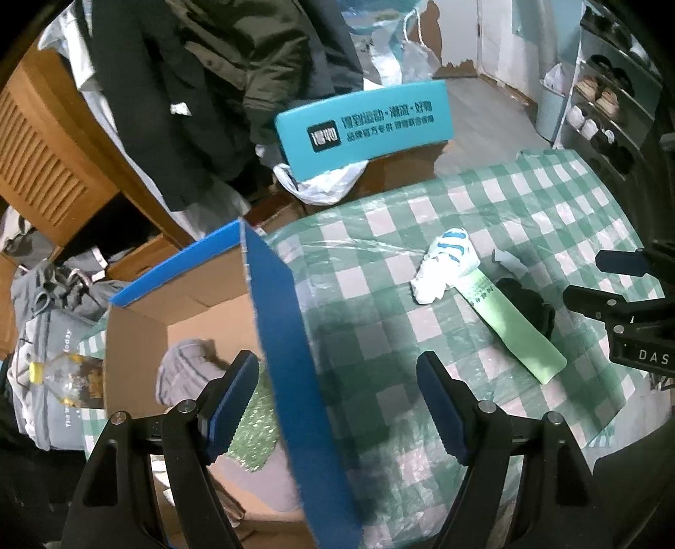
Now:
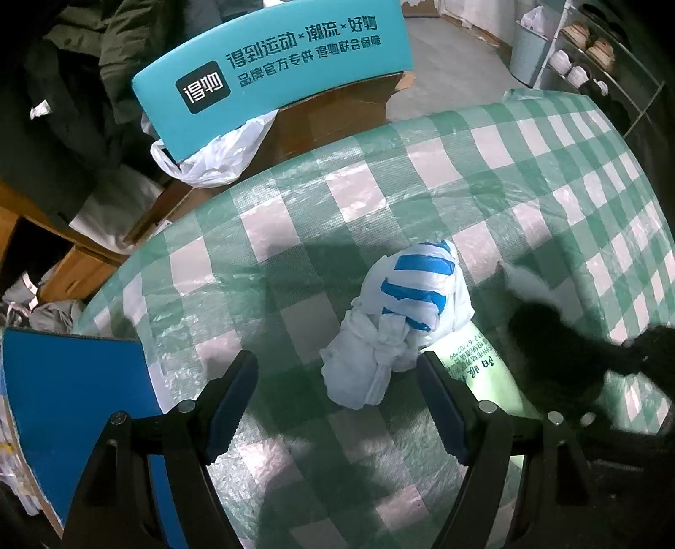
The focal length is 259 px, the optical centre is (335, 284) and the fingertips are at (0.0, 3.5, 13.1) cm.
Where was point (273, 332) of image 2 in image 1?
[381, 268]
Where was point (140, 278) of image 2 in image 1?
[297, 237]
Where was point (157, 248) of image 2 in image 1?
[310, 222]
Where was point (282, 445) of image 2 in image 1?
[381, 327]
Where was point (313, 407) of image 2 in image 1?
[399, 309]
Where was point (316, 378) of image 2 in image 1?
[403, 292]
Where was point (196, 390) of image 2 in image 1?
[332, 294]
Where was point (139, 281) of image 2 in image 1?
[295, 238]
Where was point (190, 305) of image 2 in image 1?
[332, 252]
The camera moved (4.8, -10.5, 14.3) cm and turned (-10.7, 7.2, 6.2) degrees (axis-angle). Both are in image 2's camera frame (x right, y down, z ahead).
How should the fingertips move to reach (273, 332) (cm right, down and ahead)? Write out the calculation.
Same point in image 1: (381, 268)
Lens distortion: small
Without the rotation = (381, 268) rotated by (10.7, -7.2, -6.2) degrees = (344, 216)
Disparity in y = 216 - 332 = -116 px
Pixels from centre = 216 - 284 = -68 px
Depth = (focal length · move down - pixels from centre · move ahead) / disparity = (259 · (-10.5) - (-68) · 14.3) / (-116) = (-2719.5 - (-972.4)) / (-116) = -1747.1 / (-116) = 15.1 cm
Right of the camera ≈ -3.8 cm
Down from the camera ≈ 2.9 cm
Offset = (right, down, depth) - fingertips = (-3.8, 2.9, 15.1) - (0.0, 3.5, 13.1) = (-3.8, -0.6, 2.0) cm
Between the fingers? no
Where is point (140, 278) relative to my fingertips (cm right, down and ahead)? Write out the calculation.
Same point in image 1: (297, 237)
Lens distortion: too large to triangulate
Estimated depth ≈ 15.1 cm
Right of the camera ≈ -14.4 cm
Down from the camera ≈ -0.4 cm
Offset = (right, down, depth) - fingertips = (-14.4, -0.4, 15.1) - (0.0, 3.5, 13.1) = (-14.4, -3.9, 2.0) cm
Between the fingers? no
